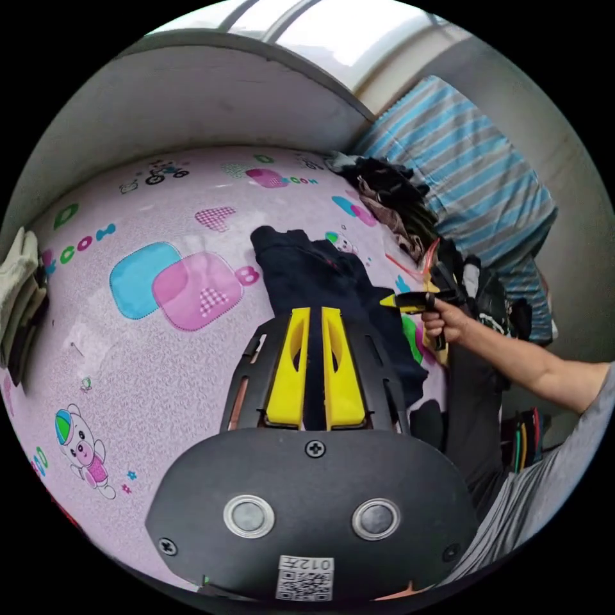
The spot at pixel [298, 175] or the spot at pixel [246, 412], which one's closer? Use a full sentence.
Between the spot at pixel [246, 412] and the spot at pixel [298, 175], the one more in the foreground is the spot at pixel [246, 412].

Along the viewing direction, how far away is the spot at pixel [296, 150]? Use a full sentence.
As far as I can tell, the spot at pixel [296, 150] is 842 mm from the camera.

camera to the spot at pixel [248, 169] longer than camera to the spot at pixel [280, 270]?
Yes.

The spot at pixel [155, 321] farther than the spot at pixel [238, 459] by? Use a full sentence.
The front-to-back separation from the spot at pixel [238, 459] back to the spot at pixel [155, 321] is 183 mm.

